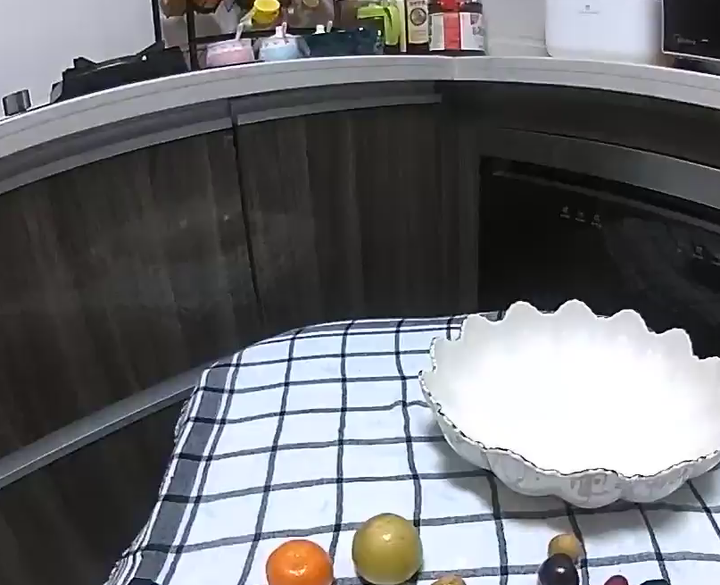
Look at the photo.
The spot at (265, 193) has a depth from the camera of 73 cm.
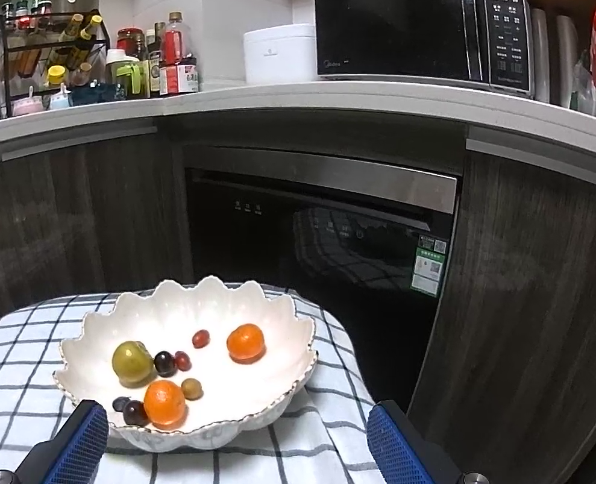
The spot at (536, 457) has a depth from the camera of 44 cm.
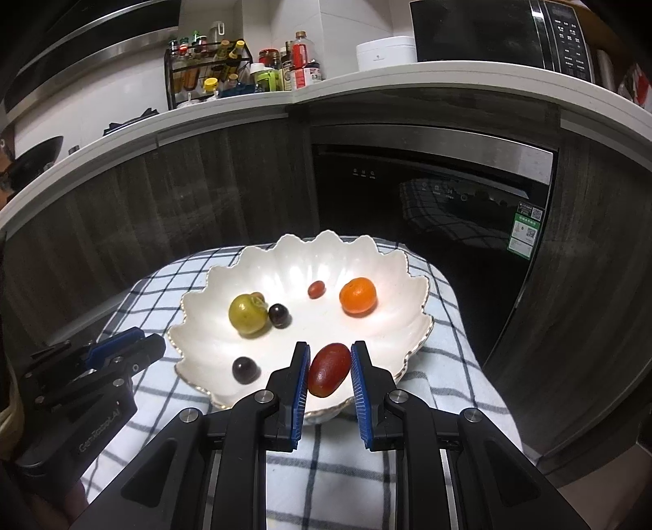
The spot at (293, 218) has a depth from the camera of 76 cm.
